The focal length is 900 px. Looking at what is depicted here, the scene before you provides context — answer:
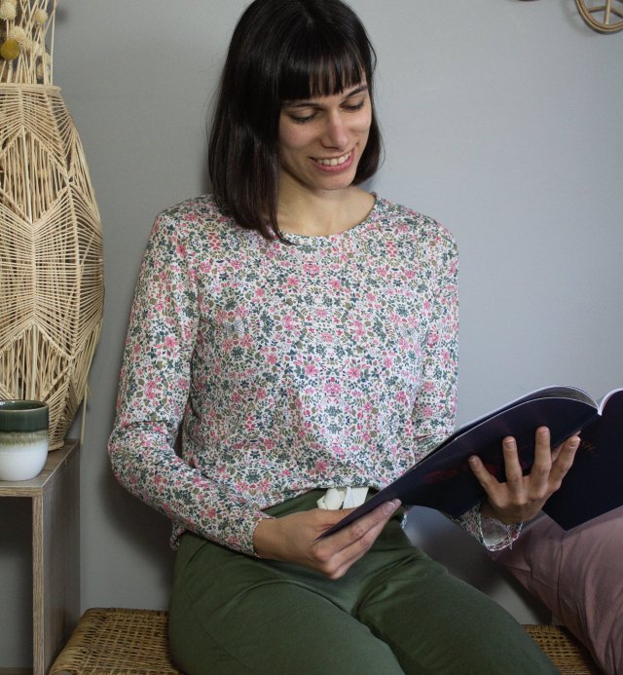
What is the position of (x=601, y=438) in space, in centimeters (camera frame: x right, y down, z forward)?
(35, 12, 110)

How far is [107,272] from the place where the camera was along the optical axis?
1551mm

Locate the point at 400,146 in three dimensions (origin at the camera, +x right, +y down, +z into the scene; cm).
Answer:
(15, -33, 156)

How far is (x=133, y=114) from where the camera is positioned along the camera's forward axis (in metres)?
1.52

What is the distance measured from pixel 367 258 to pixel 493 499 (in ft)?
1.34

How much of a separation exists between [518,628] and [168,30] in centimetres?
108

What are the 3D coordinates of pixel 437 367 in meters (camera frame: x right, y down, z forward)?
(0.20, 0.05, 1.41)

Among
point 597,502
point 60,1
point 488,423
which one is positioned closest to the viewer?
point 488,423

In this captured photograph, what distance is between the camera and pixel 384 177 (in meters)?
1.57

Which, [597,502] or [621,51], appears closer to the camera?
[597,502]

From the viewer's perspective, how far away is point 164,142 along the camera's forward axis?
1527mm

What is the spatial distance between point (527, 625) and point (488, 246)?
639 mm

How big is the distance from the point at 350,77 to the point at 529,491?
60cm

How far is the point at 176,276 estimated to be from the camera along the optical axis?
128 cm

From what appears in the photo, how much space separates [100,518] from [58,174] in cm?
63

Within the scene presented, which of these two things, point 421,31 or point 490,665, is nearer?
point 490,665

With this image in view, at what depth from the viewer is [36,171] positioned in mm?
1275

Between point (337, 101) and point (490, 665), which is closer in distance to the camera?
point (490, 665)

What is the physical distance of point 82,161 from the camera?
52.8 inches

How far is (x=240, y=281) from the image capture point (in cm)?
129

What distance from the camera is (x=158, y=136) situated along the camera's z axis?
5.00ft

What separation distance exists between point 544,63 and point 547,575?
0.85 meters

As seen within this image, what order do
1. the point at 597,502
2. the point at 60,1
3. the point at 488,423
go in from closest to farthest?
the point at 488,423, the point at 597,502, the point at 60,1
